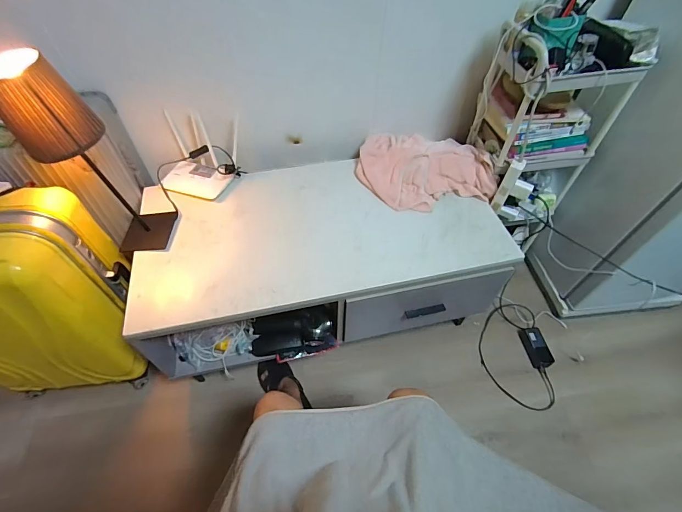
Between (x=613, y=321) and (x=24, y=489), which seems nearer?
(x=24, y=489)

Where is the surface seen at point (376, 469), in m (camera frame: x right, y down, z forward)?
(0.060, 0.355, 0.587)

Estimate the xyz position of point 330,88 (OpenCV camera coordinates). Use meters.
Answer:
(-0.031, -0.506, 1.064)

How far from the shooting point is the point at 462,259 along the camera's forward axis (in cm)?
95.2

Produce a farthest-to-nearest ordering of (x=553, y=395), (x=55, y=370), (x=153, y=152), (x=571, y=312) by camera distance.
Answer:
(x=571, y=312) > (x=553, y=395) > (x=153, y=152) > (x=55, y=370)

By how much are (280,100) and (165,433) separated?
1041 millimetres

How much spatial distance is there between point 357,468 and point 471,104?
1.05 metres

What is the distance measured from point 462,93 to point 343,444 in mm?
1015

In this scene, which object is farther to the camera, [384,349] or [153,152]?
[384,349]

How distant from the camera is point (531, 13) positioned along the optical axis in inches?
32.56

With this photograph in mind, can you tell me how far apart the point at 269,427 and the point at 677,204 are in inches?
43.45

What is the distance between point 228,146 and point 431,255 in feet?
2.25

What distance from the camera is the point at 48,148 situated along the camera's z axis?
63.9 cm

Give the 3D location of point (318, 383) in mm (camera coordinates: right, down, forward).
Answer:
(-76, 424, 1170)

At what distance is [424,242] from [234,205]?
55.7 cm

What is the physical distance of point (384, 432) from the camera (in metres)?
0.65

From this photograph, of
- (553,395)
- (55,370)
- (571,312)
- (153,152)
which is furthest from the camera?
(571,312)

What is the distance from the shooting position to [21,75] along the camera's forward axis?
0.60m

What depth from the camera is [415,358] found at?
4.122 feet

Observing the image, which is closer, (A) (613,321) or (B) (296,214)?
(B) (296,214)

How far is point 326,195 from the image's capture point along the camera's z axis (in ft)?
3.56

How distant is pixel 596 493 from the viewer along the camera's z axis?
1.11 metres

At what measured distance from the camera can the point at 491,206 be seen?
3.507ft
